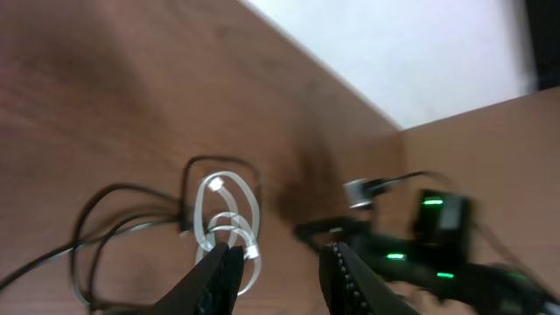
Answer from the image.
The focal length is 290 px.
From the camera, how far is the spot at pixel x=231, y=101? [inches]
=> 18.0
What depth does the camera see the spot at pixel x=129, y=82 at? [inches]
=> 13.4
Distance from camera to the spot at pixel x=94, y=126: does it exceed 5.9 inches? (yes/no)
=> yes
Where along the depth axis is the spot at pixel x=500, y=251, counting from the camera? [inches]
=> 30.3
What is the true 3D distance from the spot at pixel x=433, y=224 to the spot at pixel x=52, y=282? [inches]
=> 15.7
